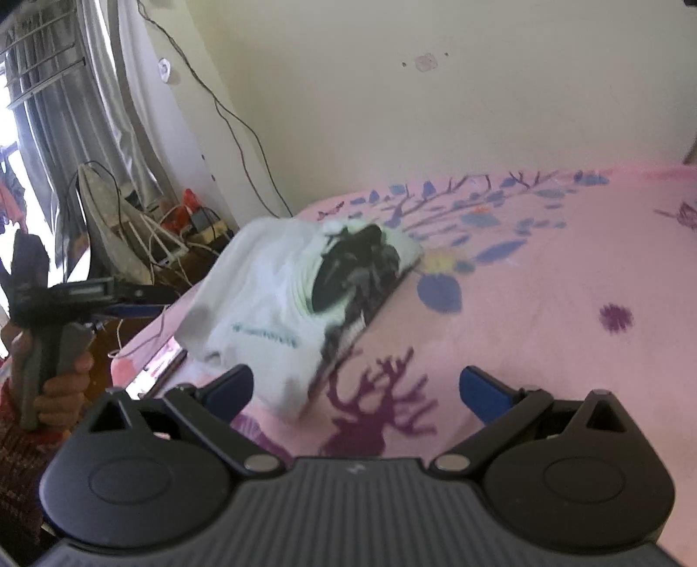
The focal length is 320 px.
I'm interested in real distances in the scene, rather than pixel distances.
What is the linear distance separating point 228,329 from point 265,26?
2.113ft

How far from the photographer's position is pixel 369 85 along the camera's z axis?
0.47 metres

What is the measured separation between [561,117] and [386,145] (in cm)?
31.4

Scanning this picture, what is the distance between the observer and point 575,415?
65 mm

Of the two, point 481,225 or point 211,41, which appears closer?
point 481,225

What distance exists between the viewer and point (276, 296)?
0.27 m

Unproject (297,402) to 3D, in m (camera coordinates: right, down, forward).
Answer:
(-0.038, 0.070, 0.196)

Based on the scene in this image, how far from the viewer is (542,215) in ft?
1.03

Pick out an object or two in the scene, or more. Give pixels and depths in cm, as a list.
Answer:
- cluttered side table [187, 231]: 83.0 cm

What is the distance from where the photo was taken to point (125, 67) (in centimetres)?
68.2

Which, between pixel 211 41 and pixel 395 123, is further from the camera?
pixel 211 41

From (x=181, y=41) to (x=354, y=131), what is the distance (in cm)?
61.7

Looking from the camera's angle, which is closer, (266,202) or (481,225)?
(481,225)

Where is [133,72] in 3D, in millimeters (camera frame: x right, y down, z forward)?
(-740, -732, 687)

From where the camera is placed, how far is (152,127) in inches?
33.09

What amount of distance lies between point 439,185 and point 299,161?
14.59 inches

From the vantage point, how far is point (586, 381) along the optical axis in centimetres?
14.6

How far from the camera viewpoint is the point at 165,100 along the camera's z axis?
2.233ft
